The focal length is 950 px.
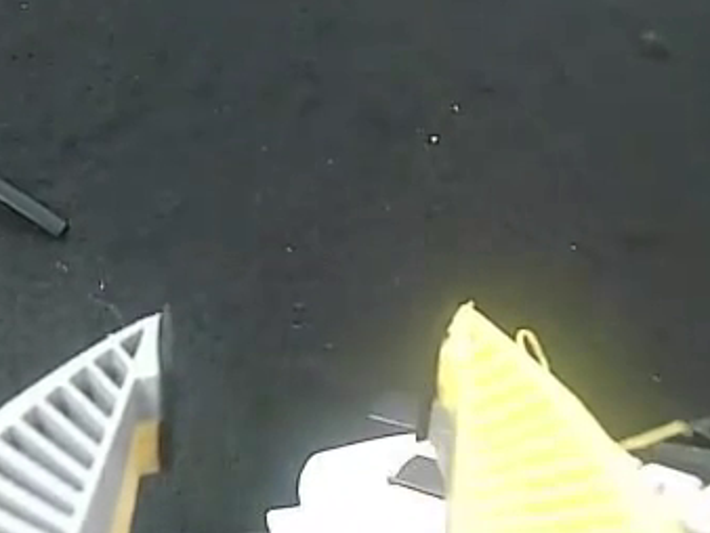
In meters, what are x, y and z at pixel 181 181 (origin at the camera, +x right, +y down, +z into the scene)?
(-0.043, -0.021, 0.232)

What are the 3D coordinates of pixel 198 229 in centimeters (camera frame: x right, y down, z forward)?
(-3.7, -0.9, 22.6)

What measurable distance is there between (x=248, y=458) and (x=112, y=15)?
5.08 inches

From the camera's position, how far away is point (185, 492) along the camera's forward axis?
0.196 metres

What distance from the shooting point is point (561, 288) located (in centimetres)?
24.2

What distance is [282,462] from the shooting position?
0.204 m

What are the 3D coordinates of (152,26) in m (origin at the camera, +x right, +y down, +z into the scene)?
(-0.055, -0.066, 0.255)

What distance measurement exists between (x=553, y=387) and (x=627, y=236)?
0.499ft

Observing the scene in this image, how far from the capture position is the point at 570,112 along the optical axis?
273 mm

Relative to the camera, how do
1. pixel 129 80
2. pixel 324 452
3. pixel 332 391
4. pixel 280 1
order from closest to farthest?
pixel 324 452, pixel 332 391, pixel 129 80, pixel 280 1

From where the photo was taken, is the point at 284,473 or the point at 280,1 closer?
the point at 284,473

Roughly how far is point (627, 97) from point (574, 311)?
7.7cm

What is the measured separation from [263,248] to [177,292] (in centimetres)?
2.4

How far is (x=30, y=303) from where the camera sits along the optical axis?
20.7 cm

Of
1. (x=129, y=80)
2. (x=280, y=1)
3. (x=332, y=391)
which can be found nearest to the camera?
(x=332, y=391)

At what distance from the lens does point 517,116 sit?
0.267 metres

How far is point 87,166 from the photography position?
0.748 ft

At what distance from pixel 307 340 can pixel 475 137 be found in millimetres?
79

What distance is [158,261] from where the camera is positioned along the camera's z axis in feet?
0.719

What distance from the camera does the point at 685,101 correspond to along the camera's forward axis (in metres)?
0.286

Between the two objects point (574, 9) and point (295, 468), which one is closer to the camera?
point (295, 468)

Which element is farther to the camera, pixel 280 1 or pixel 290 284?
pixel 280 1

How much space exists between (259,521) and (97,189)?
87mm
